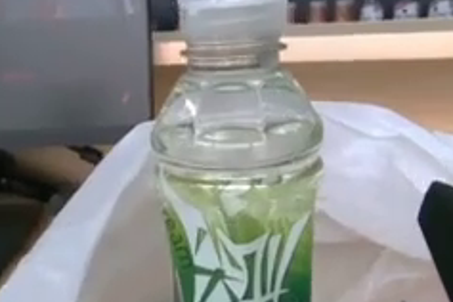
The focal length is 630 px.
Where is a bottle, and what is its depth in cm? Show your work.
Position in the image: (239, 125)
Opposite edges: (166, 219), (313, 221)
Apparent size = sqrt((313 - 166)**2 + (221 - 219)**2) = 147 px
Actual size ~ 5.5 cm
Depth = focal length * actual size / apparent size = 630 * 5.5 / 147 = 23.6 cm
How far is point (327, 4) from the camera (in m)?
1.692
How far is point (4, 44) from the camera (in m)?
0.514
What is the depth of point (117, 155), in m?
0.280
